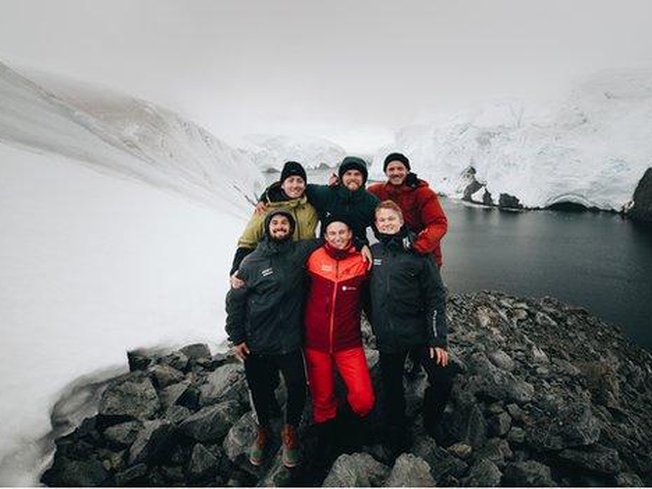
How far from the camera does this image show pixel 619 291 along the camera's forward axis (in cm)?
1908

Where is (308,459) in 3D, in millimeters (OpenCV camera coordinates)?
(-155, 1938, 3652)

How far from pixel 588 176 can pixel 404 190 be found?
47.2 metres

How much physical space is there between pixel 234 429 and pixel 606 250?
30.3 metres

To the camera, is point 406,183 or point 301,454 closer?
point 301,454

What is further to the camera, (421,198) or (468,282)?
(468,282)

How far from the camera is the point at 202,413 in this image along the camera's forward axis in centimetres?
408

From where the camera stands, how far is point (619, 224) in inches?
1398

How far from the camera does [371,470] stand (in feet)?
11.0

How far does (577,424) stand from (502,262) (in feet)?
71.4

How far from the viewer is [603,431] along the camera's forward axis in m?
4.88

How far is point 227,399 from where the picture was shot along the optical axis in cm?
432

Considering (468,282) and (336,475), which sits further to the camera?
(468,282)

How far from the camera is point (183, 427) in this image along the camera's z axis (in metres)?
3.97

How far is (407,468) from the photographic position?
3.23 meters

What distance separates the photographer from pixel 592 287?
64.9 ft

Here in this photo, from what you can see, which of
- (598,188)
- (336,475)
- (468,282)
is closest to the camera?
(336,475)

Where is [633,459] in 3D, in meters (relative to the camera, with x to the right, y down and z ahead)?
(3.58, 2.49, 4.61)

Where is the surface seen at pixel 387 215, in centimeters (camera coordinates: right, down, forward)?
(56, -26, 360)

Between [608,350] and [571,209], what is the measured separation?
39.9 meters

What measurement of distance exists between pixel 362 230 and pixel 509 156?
54.3 m

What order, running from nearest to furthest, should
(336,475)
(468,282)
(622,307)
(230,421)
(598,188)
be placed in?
1. (336,475)
2. (230,421)
3. (622,307)
4. (468,282)
5. (598,188)

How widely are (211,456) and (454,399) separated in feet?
8.17
